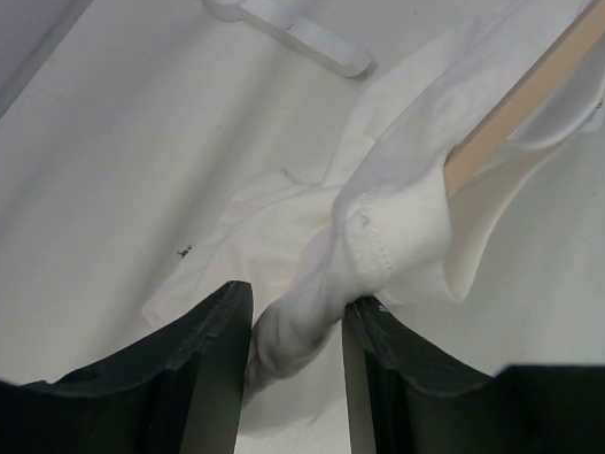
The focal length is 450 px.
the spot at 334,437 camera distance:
39.3 cm.
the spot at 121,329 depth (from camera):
42.5 cm.
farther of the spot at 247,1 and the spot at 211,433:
The spot at 247,1.
